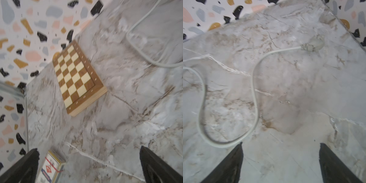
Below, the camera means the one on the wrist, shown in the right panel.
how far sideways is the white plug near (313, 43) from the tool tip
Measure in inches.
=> It's 2.9in to the right.
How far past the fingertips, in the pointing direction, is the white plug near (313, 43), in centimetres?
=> 20.9cm more.
